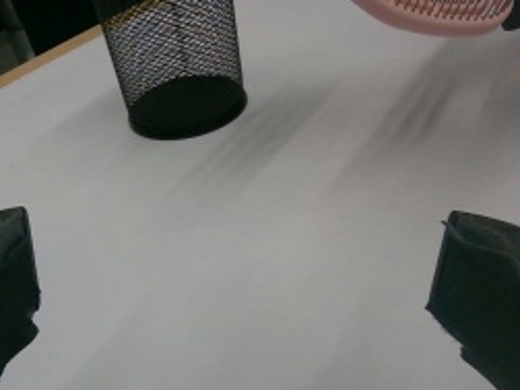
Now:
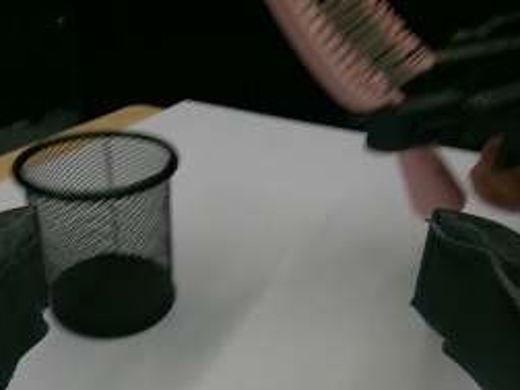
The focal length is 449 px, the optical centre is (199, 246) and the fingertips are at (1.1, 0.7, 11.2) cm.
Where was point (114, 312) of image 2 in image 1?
[187, 114]
